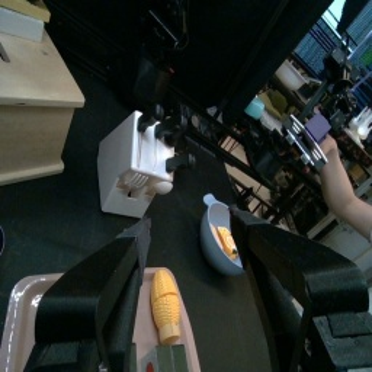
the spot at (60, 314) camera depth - 3in
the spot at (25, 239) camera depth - 10in
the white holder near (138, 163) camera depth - 11in
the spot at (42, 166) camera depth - 12in
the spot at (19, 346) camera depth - 8in
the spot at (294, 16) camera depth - 29in
